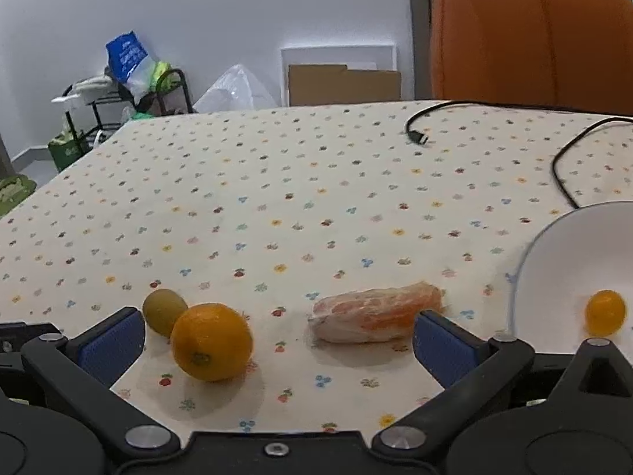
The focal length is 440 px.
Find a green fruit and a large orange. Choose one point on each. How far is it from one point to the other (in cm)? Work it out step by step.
Green fruit: at (162, 308), depth: about 23.2 cm
Large orange: at (211, 339), depth: about 19.2 cm
Offset in the image plane: about 3.3 cm
Depth offset = 23.2 - 19.2 = 4.0 cm
Distance = sqrt(offset in the image plane^2 + depth offset^2) = sqrt(3.3^2 + 4.0^2) = 5.2 cm
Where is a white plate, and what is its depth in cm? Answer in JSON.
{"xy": [625, 247], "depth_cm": 19.9}
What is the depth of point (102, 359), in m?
0.103
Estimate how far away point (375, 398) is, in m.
0.186
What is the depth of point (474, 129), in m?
0.399
